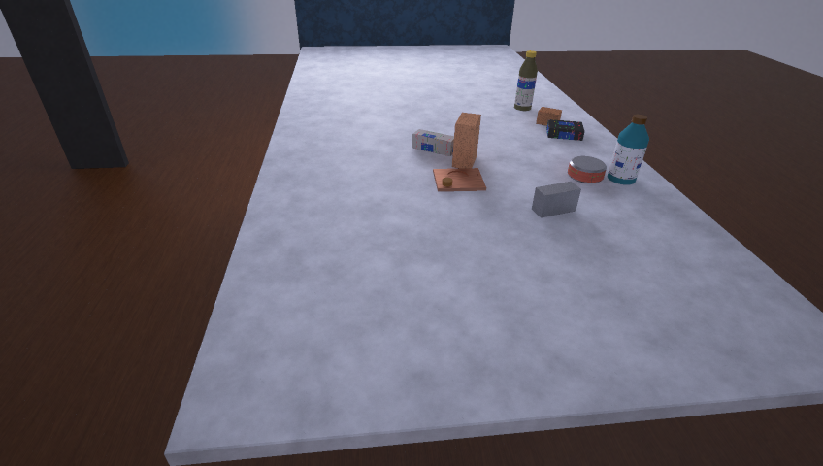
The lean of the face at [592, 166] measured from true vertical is 88°.
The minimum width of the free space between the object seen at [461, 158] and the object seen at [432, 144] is 1.3 cm.
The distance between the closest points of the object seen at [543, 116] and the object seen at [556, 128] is 1.4 cm.
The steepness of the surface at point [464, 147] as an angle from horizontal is 90°.
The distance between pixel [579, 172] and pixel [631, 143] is 12.4 cm.
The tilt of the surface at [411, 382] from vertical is 90°.
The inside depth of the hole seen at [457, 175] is 0.4 cm.
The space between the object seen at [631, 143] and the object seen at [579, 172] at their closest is 1.0 cm.
